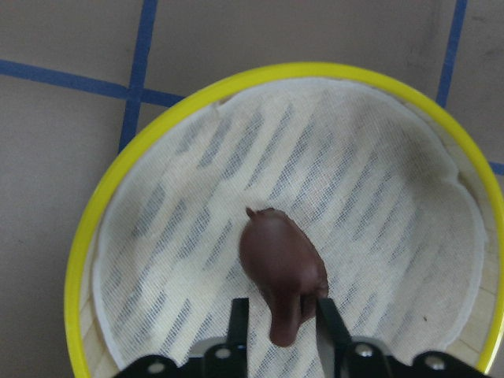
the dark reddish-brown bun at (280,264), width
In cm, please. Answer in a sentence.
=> A grasp on the dark reddish-brown bun at (280,264) requires a jaw opening of about 3.6 centimeters.
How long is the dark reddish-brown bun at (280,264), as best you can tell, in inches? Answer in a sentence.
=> The estimated length of the dark reddish-brown bun at (280,264) is 2.4 inches.
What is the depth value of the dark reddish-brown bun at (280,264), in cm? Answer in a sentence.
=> From where the picture was taken, the dark reddish-brown bun at (280,264) is about 16.9 centimeters away.
